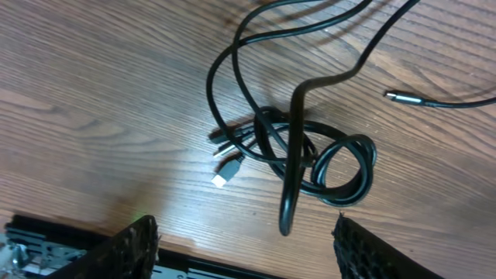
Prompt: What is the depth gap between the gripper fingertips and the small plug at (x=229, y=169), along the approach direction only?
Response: Along the tool axis, the small plug at (x=229, y=169) sits beyond the tool tip by 16.5 centimeters.

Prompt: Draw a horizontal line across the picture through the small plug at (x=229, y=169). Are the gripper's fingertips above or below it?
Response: The gripper's fingertips appear below the small plug at (x=229, y=169) in the picture.

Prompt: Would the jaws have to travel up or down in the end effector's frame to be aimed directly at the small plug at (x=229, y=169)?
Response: In the tool frame, the vertical direction toward the small plug at (x=229, y=169) is down.

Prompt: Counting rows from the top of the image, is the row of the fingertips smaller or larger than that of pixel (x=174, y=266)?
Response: The row number is smaller for the fingertips.

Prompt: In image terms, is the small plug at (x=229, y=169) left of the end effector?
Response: yes

